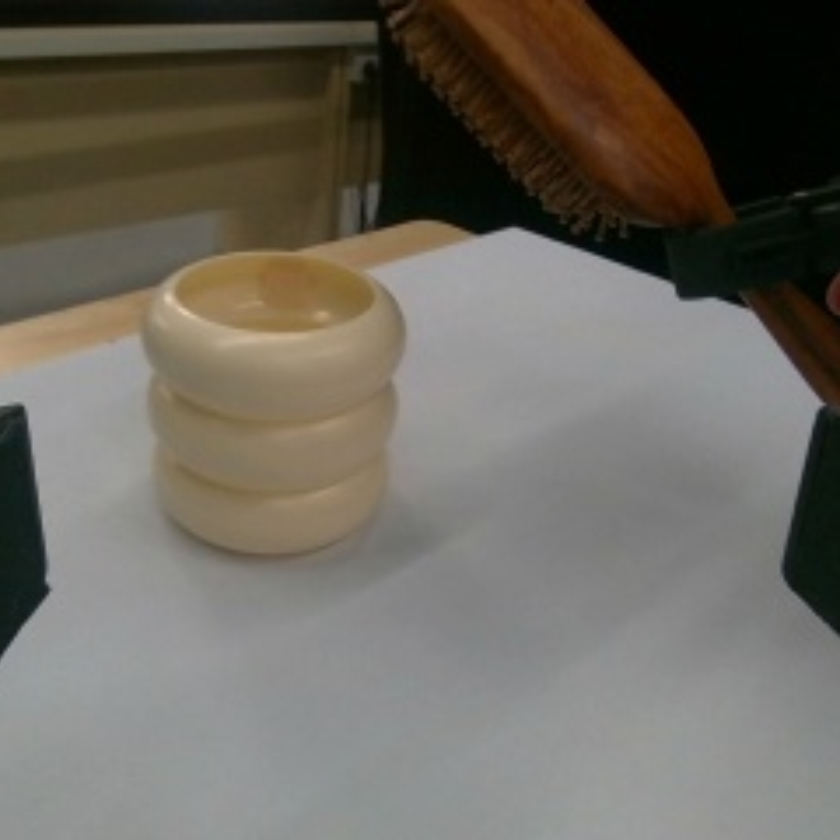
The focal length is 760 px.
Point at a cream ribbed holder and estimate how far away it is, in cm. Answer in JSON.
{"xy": [323, 341], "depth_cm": 26.7}
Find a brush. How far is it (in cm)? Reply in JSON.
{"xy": [537, 75], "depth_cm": 23.7}
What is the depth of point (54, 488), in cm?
34.7
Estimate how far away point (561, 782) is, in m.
0.237
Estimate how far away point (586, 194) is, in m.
0.250
